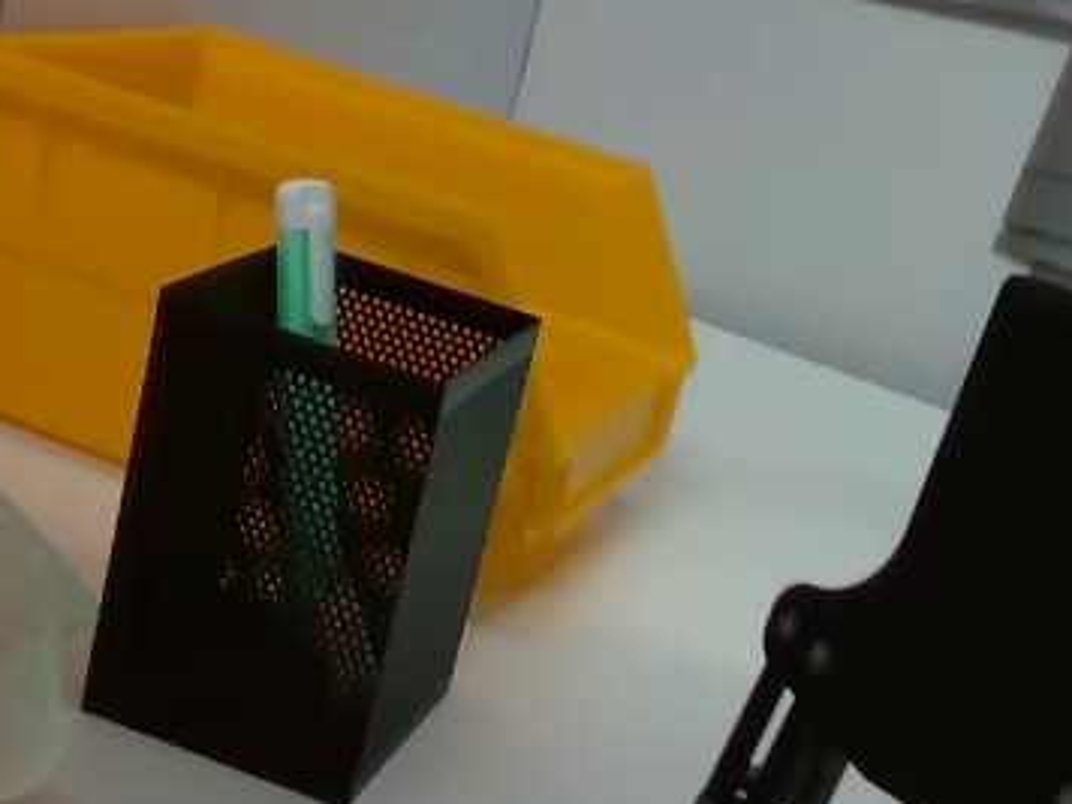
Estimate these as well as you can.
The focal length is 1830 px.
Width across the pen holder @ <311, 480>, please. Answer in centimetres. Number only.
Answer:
9.4
